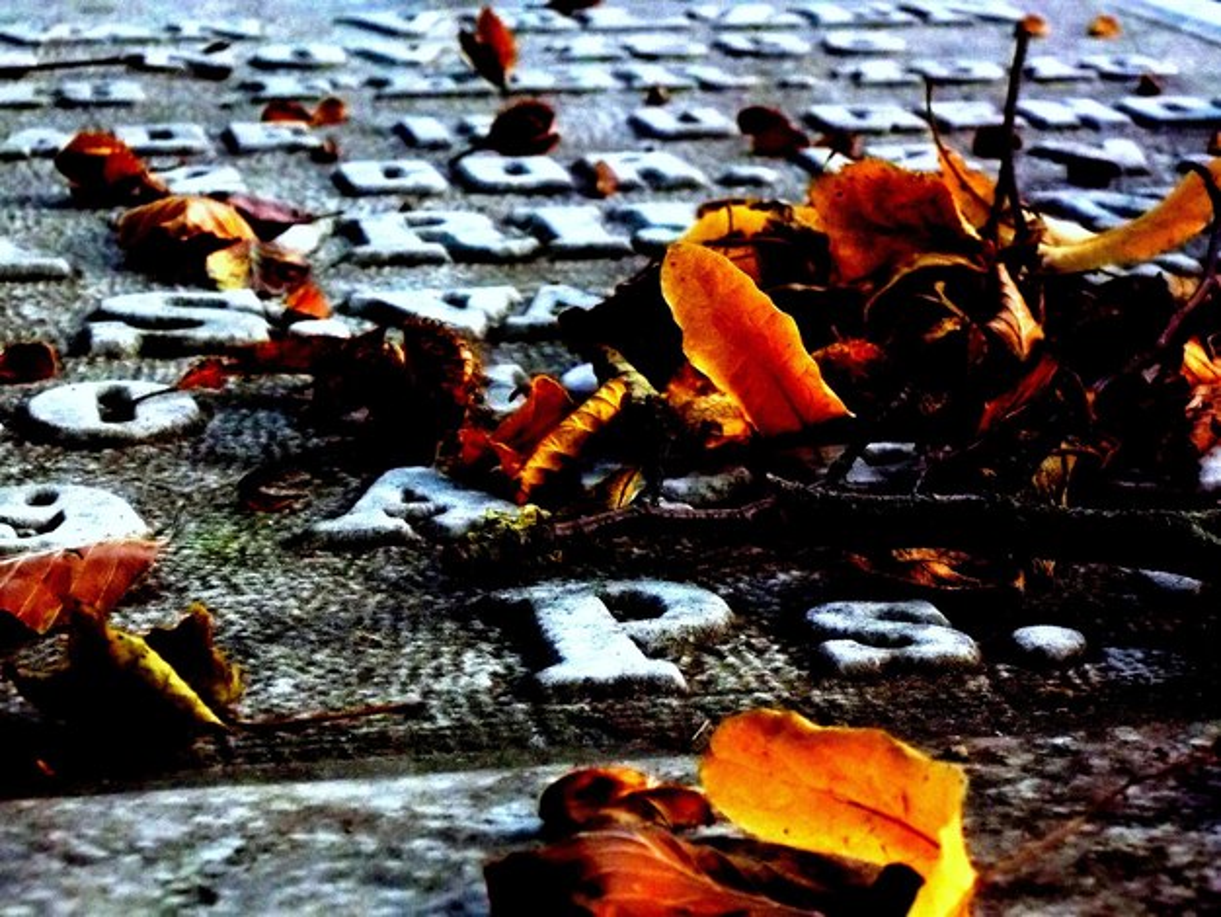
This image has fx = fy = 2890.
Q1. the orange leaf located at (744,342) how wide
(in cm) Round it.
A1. 2cm

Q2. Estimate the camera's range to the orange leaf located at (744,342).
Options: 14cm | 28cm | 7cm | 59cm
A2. 59cm

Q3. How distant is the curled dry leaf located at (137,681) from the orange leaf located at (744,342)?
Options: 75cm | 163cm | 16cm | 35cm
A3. 16cm

